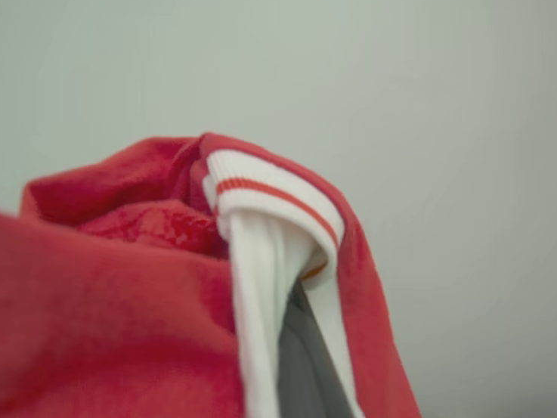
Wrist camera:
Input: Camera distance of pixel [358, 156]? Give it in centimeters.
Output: 59.1 cm
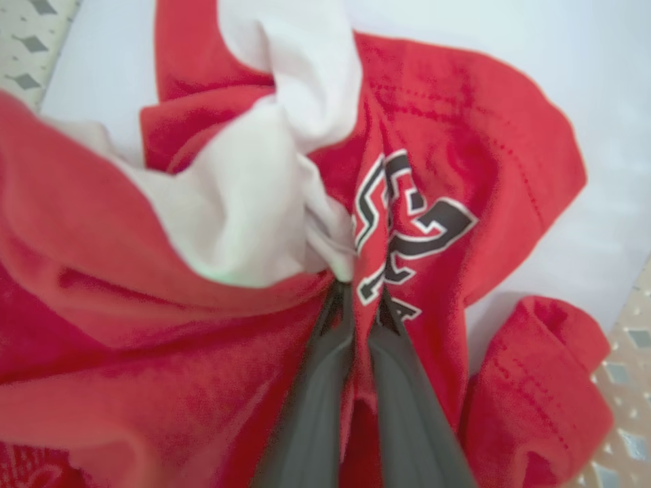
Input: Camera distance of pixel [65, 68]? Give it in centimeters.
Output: 12.8 cm
